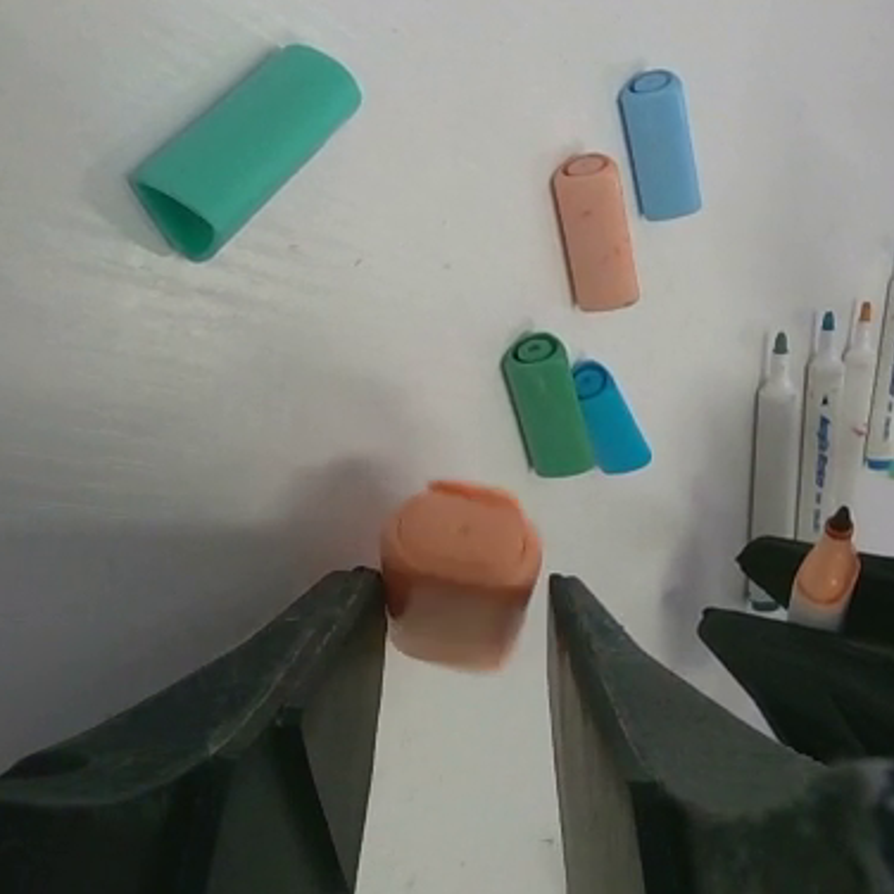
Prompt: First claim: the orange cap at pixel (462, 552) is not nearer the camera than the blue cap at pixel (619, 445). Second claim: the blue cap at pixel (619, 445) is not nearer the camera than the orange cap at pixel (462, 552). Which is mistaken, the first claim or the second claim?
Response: the first claim

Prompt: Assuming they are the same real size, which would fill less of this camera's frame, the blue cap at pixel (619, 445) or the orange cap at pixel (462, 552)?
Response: the blue cap

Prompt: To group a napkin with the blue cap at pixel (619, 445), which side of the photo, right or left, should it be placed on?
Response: right

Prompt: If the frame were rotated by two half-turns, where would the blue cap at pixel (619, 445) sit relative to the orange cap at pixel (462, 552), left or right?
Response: right

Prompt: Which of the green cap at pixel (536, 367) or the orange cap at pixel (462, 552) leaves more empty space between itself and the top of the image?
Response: the orange cap

